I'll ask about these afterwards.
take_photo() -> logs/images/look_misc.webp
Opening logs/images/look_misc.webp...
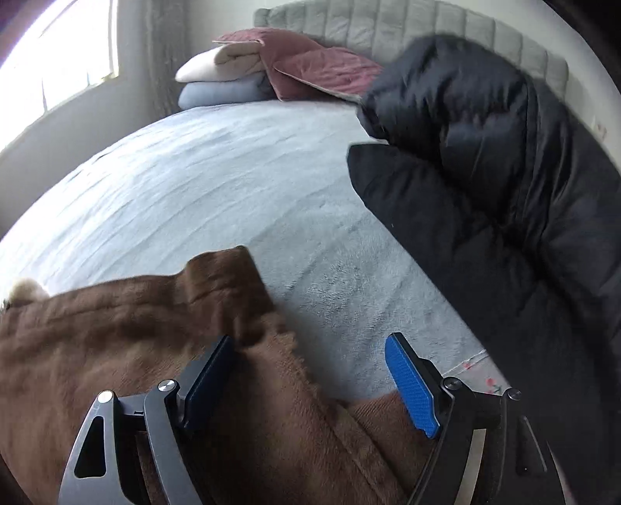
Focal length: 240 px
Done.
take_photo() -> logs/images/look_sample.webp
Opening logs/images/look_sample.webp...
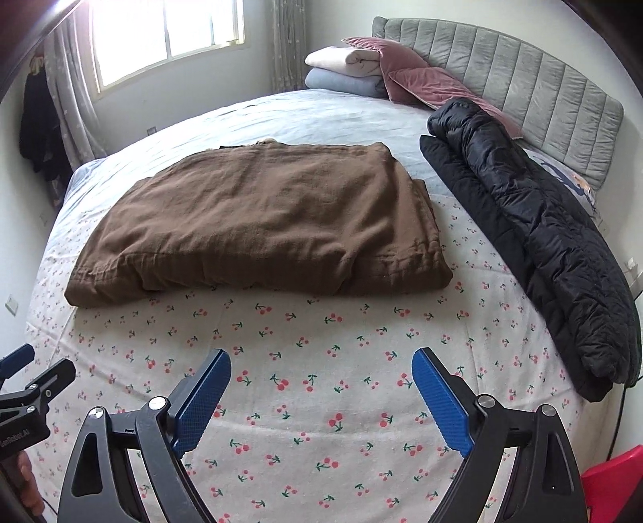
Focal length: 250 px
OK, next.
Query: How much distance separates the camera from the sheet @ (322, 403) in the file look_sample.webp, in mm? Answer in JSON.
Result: {"estimate_mm": 189}
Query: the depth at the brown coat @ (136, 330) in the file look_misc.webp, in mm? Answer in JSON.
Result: {"estimate_mm": 109}
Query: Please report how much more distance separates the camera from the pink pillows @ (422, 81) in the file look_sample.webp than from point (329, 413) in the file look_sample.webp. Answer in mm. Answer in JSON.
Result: {"estimate_mm": 704}
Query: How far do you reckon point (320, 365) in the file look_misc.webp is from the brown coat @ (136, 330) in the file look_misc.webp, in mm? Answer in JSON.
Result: {"estimate_mm": 110}
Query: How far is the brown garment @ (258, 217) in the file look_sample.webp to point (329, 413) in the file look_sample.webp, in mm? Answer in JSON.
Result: {"estimate_mm": 216}
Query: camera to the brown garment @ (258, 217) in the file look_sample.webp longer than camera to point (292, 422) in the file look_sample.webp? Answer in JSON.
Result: {"estimate": true}
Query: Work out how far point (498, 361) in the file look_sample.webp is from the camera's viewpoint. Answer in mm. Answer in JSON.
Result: {"estimate_mm": 205}
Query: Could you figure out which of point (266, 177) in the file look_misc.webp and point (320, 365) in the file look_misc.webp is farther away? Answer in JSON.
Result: {"estimate": "point (266, 177) in the file look_misc.webp"}
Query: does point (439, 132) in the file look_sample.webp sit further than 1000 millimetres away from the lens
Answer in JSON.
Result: {"estimate": false}
